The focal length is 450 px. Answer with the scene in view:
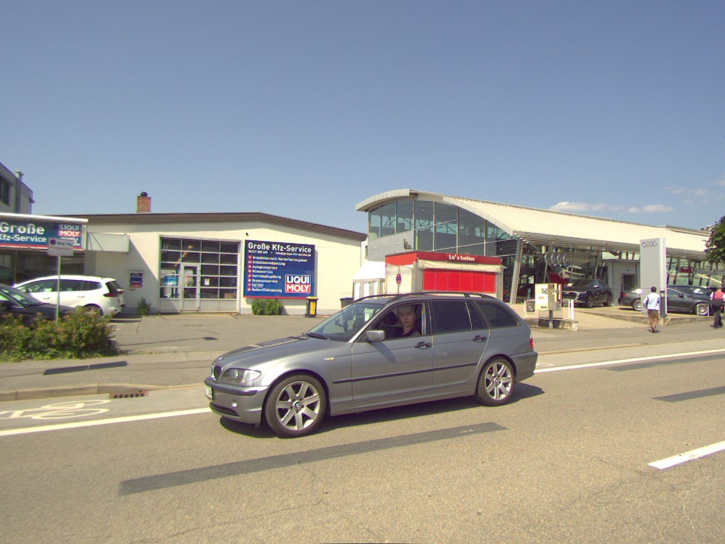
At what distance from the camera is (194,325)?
1655 cm

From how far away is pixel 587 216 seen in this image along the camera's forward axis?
40781 millimetres

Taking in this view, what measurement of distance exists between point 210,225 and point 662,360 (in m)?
20.8

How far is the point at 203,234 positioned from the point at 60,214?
6.23 meters

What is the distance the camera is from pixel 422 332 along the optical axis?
566 centimetres

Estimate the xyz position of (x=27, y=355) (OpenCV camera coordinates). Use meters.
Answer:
(-6.78, 1.63, 9.16)

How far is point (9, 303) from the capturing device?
395 inches

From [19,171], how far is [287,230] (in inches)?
1210

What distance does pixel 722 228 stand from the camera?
22.3 meters

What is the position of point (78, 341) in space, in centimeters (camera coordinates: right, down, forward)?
(-602, 141, 958)

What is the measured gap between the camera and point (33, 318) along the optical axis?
9.32 metres

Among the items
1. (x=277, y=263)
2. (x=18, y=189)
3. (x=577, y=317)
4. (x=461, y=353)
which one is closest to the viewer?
(x=461, y=353)

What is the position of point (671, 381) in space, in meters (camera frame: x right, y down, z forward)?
(5.03, 1.70, 7.15)

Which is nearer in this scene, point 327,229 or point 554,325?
point 554,325

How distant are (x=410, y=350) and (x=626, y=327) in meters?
16.1

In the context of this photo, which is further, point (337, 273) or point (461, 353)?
point (337, 273)

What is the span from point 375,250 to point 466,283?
26.5 m

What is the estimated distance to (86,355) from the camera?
9.58 meters

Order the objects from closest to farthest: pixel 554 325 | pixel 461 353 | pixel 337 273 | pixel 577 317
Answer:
1. pixel 461 353
2. pixel 554 325
3. pixel 577 317
4. pixel 337 273

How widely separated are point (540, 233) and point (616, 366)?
2086cm

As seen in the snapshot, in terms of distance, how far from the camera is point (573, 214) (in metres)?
39.8

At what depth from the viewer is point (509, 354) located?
6163 mm

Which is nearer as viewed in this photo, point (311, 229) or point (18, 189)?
point (311, 229)
